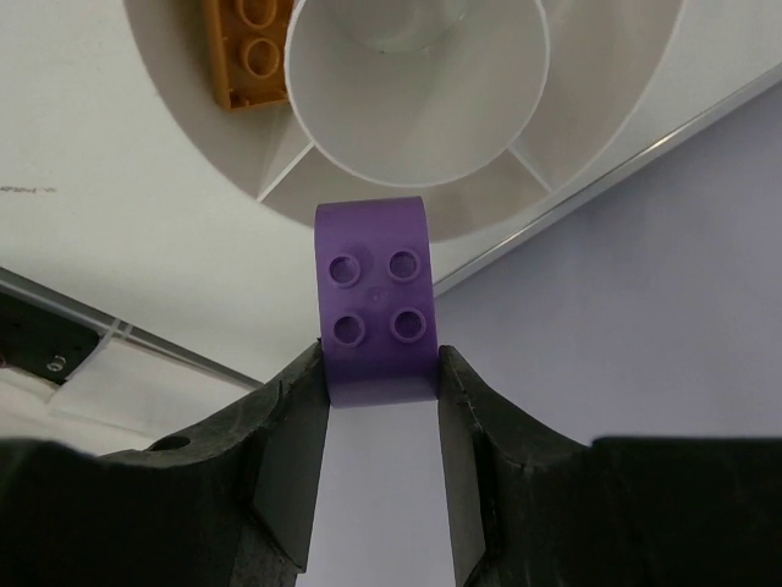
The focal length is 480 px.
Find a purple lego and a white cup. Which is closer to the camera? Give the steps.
Purple lego: pixel (375, 294), depth ≈ 13.3 cm
White cup: pixel (411, 92), depth ≈ 16.2 cm
Comparison: 13.3 < 16.2
Closer: purple lego
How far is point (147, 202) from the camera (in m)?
0.273
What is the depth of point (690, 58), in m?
0.231
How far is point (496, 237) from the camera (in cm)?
31.2
